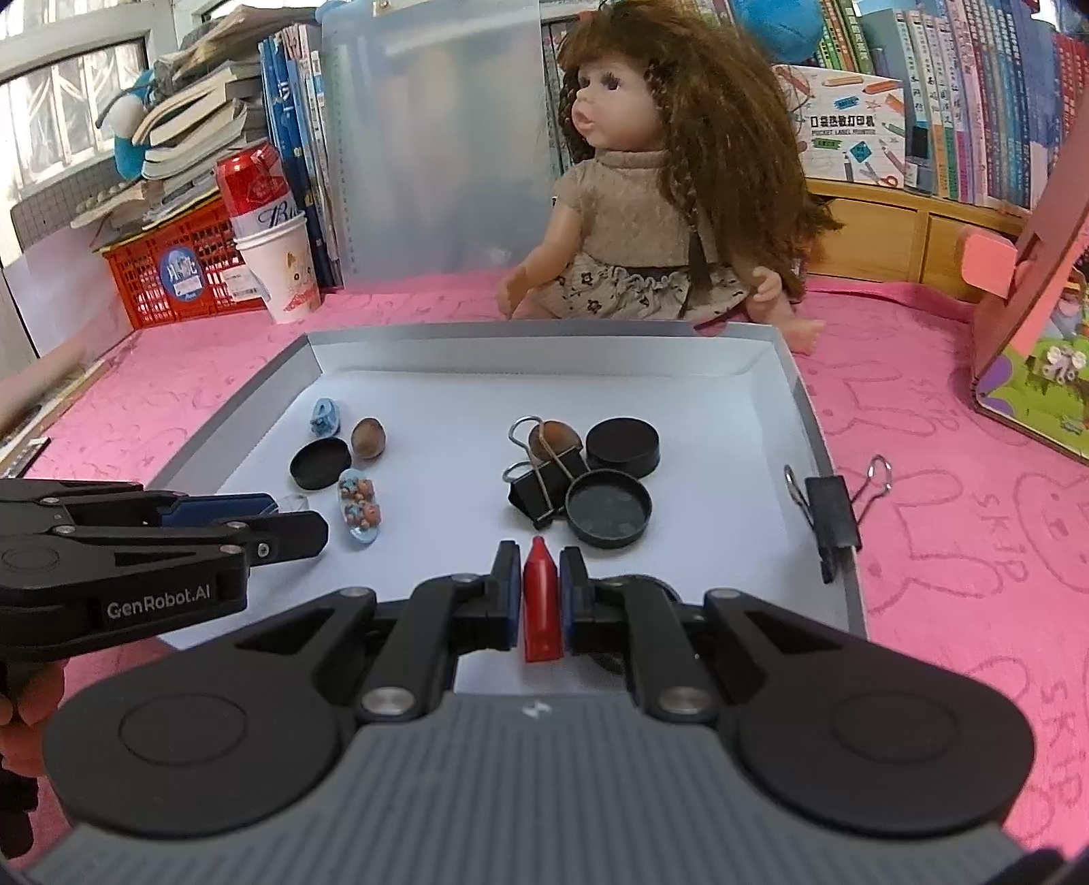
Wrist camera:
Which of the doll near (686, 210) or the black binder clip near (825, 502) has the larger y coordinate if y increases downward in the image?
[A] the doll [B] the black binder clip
[B] the black binder clip
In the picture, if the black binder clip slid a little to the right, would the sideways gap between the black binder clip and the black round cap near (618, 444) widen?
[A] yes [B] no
[A] yes
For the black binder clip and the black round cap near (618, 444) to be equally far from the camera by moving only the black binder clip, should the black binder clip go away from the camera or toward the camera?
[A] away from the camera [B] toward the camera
[A] away from the camera
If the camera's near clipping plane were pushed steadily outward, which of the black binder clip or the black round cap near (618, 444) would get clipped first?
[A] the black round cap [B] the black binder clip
[B] the black binder clip
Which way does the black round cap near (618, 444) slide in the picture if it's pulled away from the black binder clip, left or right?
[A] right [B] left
[B] left
